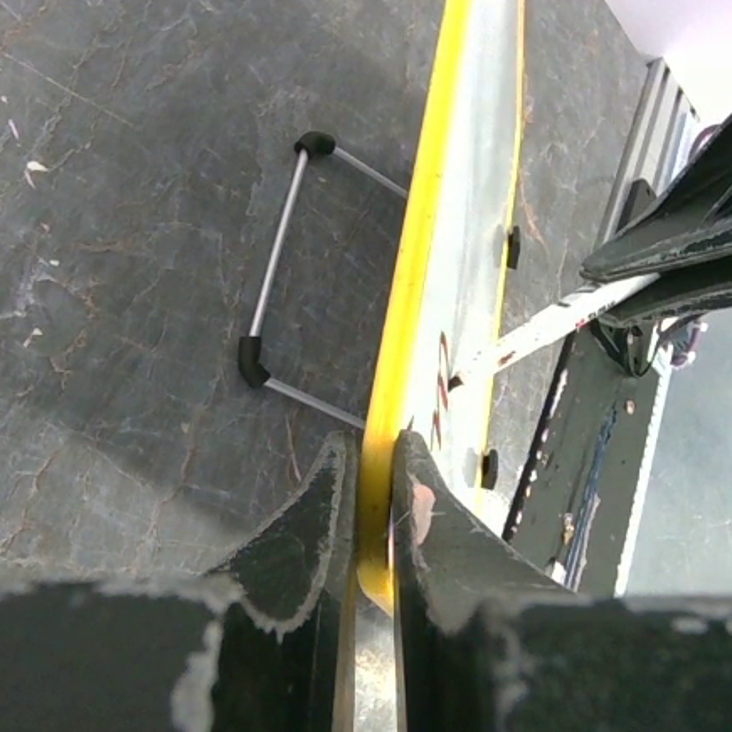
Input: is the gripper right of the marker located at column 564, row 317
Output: no
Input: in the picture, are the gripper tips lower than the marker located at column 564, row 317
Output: yes
